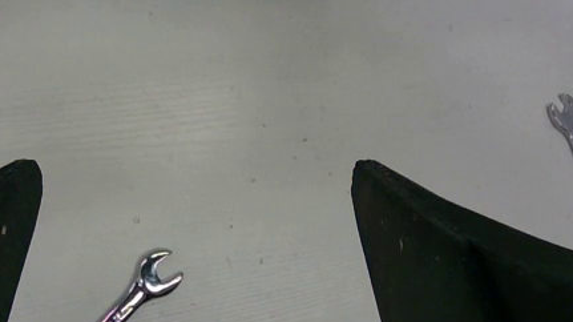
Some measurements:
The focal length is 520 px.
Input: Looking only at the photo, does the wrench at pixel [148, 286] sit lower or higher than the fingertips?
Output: Lower.
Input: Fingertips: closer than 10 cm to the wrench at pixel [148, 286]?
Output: No.
